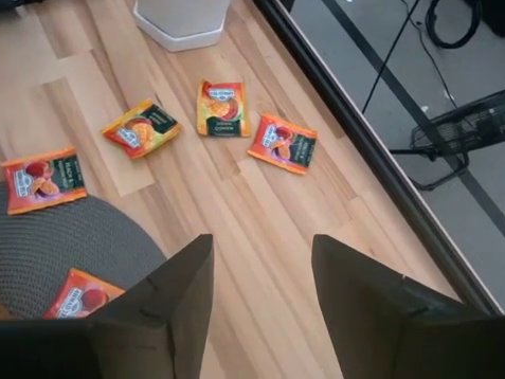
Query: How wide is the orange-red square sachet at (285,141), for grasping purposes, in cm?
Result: Close to 7.4 centimeters.
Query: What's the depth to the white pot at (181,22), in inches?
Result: Around 16.6 inches.
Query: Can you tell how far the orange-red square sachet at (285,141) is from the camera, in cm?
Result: 43.0 centimeters, roughly.
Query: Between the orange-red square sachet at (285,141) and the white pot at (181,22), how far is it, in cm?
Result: Approximately 19.5 centimeters.
